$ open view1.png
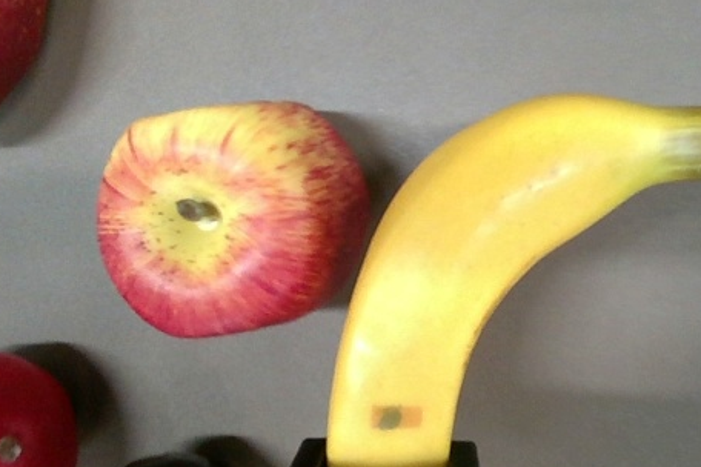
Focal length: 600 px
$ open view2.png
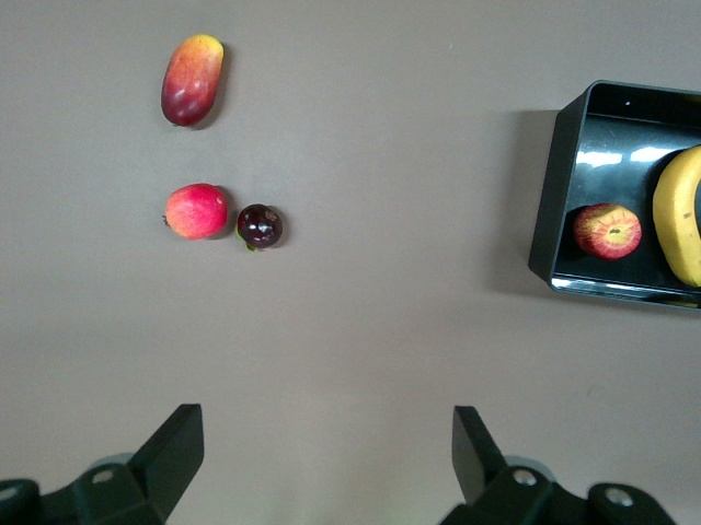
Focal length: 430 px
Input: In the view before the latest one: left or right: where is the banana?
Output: Right.
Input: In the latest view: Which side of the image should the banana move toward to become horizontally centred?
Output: Left.
